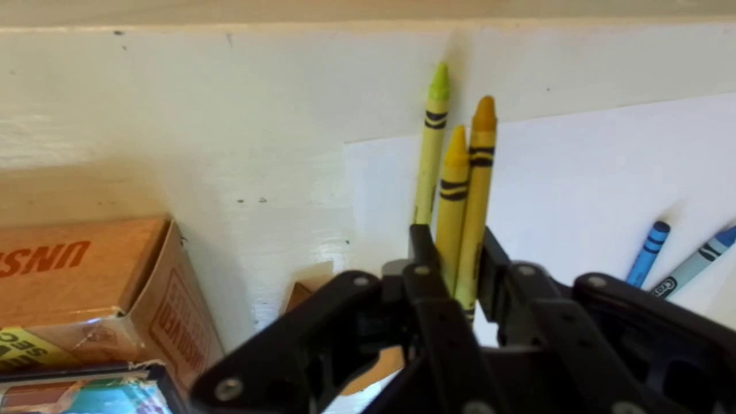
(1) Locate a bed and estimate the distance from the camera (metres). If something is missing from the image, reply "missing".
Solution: missing
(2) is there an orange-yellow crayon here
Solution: Yes
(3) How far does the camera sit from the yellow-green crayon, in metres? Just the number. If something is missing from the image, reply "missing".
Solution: 0.170
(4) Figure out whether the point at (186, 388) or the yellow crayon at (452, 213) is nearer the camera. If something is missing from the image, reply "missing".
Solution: yellow crayon at (452, 213)
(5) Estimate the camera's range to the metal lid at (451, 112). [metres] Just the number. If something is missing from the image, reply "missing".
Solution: missing
